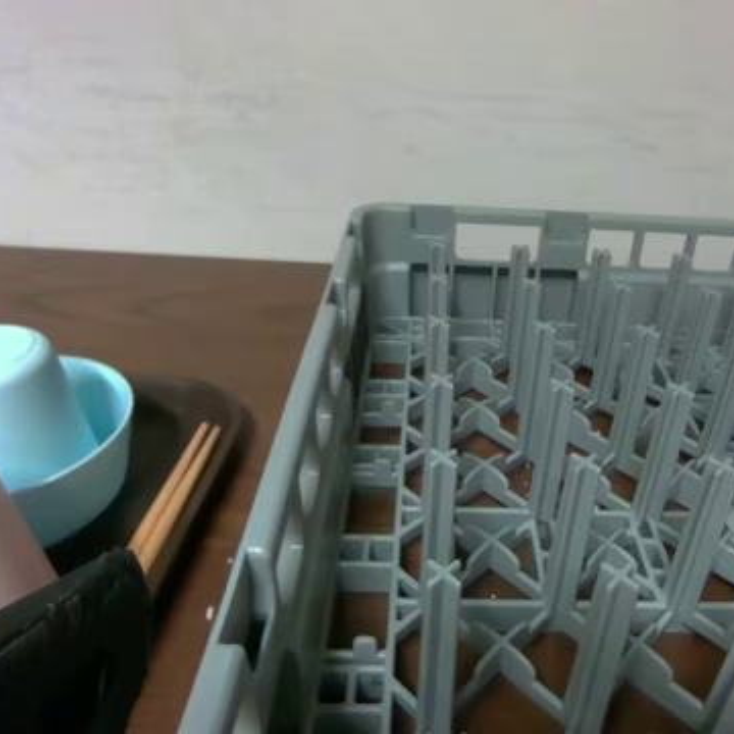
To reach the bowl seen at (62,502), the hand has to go left.
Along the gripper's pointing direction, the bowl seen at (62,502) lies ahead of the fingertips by 0.161 m.
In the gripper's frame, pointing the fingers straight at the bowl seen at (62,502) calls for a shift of 0.174 m left and 0.102 m down.
